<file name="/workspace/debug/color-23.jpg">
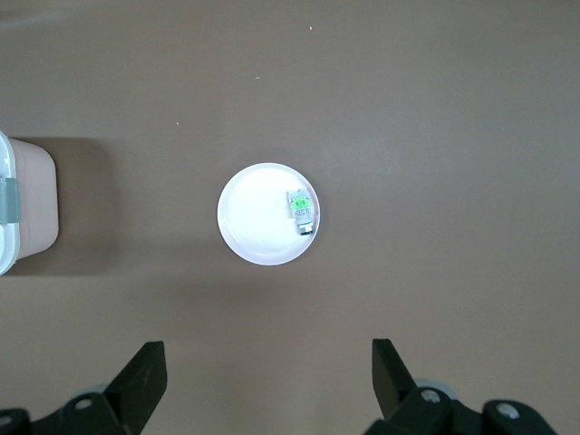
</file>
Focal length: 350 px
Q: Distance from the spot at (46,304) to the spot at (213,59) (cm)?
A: About 55.9 centimeters.
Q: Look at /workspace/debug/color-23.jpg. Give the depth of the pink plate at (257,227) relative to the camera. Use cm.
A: About 64.4 centimeters.
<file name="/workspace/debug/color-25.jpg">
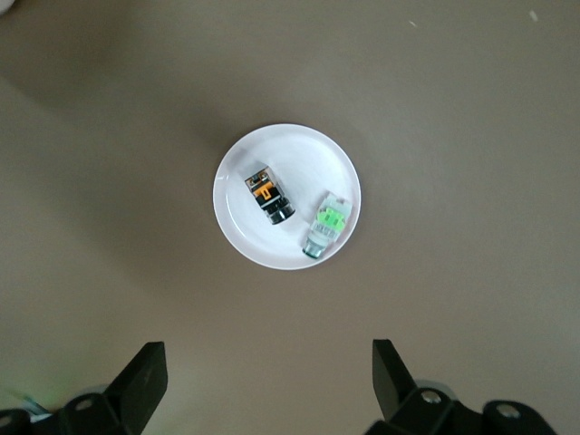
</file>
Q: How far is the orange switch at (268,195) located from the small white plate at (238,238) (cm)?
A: About 8.1 centimeters.
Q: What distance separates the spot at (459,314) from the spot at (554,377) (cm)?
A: About 17.0 centimeters.
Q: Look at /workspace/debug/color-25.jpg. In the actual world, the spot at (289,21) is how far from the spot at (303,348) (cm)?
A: About 43.0 centimeters.
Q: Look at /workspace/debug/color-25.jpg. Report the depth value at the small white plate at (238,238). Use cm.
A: About 46.1 centimeters.
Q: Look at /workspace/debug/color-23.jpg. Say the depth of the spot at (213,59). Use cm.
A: About 62.9 centimeters.
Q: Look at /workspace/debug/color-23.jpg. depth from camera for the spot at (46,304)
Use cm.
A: About 66.6 centimeters.
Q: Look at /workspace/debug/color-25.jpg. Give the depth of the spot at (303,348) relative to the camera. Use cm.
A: About 51.0 centimeters.
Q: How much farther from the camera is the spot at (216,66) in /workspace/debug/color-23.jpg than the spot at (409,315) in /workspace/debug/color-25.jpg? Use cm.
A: 14.5 centimeters.
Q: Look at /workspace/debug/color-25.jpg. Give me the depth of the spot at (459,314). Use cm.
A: About 47.9 centimeters.
